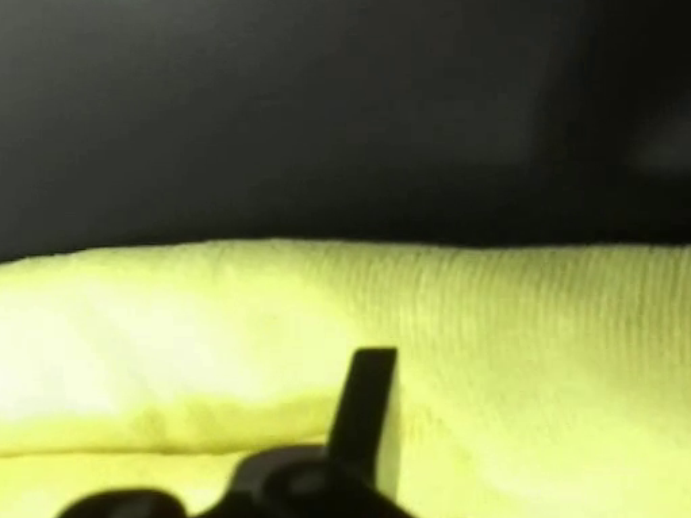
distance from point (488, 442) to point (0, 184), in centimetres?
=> around 14.0 centimetres
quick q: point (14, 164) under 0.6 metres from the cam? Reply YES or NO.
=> YES
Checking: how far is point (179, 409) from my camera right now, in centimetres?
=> around 24.0 centimetres
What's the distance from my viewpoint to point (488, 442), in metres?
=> around 0.196 metres
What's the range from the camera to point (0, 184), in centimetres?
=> around 25.8 centimetres
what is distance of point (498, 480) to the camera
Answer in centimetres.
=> around 20.1 centimetres
